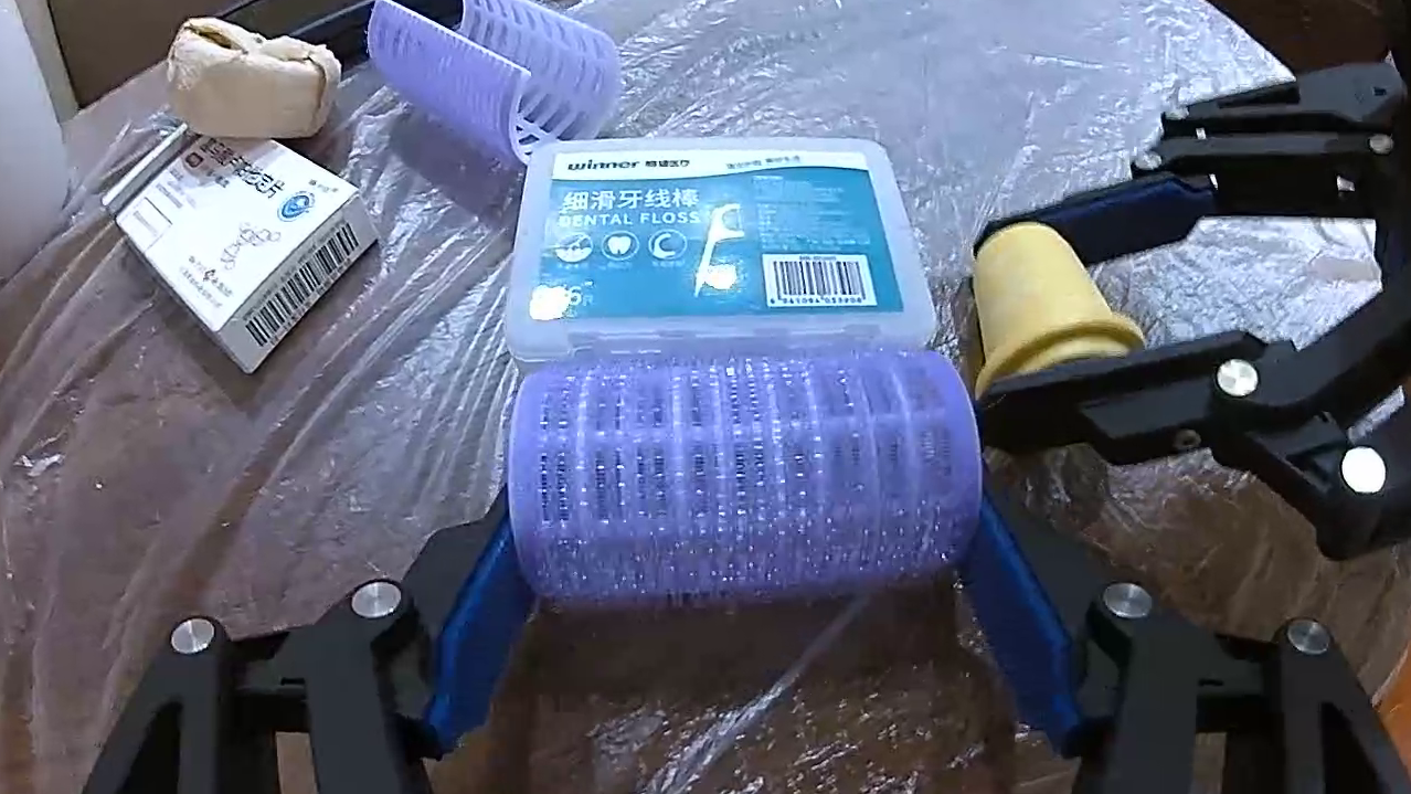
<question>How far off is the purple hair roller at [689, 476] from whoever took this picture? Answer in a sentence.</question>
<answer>Measured from the camera, the purple hair roller at [689, 476] is 10.1 cm away.</answer>
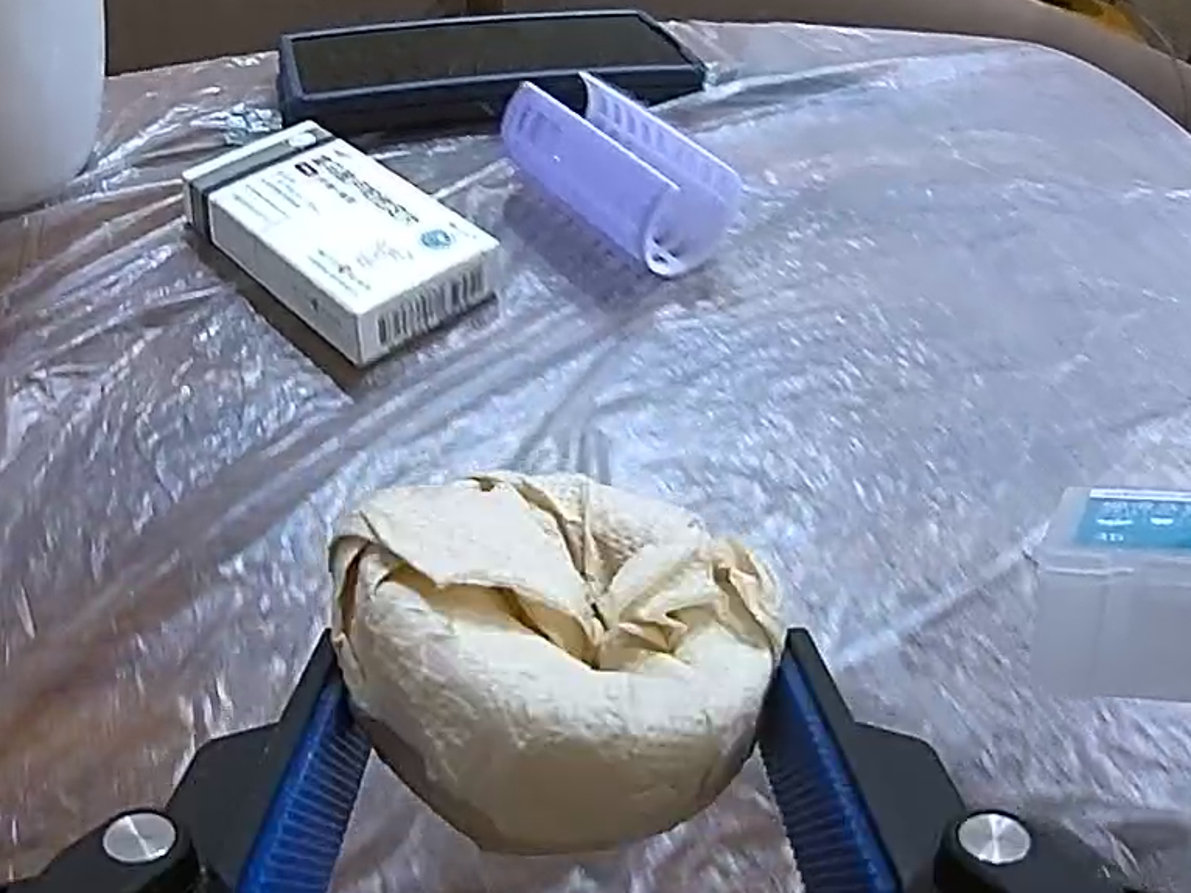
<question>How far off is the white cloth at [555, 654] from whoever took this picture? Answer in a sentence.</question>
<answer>Measured from the camera, the white cloth at [555, 654] is 11.3 cm away.</answer>
